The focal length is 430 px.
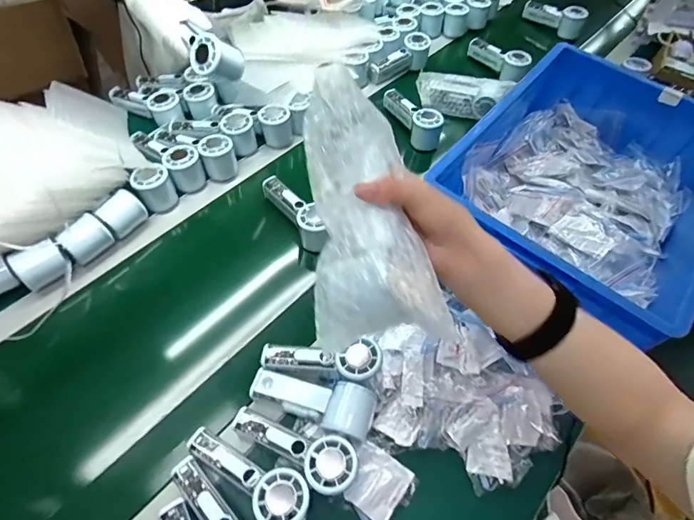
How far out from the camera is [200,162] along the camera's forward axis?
2.368 feet

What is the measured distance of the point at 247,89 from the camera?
2.603 ft

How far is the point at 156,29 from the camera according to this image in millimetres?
632

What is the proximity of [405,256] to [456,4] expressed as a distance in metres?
0.951

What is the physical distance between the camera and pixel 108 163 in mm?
621

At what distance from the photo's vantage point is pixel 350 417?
0.500m

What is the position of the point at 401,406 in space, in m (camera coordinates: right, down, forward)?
(0.068, 0.183, 0.537)

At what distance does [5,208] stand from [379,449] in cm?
56.8

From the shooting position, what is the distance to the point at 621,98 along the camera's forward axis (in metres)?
0.739

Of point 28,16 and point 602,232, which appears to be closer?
point 602,232

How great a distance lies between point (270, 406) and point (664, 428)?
0.408m

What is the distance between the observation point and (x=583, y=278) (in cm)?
49.8

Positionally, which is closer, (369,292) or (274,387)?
(369,292)

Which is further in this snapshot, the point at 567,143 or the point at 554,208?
the point at 567,143

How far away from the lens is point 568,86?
0.808 metres

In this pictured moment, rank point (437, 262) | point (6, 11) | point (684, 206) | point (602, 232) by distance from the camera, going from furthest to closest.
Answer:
point (6, 11), point (684, 206), point (602, 232), point (437, 262)

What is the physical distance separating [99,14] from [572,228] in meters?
1.412

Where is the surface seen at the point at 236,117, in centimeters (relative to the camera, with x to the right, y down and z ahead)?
(-19.9, -25.6, 77.2)

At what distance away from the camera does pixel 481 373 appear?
0.569 metres

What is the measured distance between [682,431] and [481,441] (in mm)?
267

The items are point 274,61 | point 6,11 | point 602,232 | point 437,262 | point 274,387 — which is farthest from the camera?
point 6,11

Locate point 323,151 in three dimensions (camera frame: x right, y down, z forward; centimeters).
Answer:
(-1.6, -7.6, 30.0)

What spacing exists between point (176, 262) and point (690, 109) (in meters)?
1.185
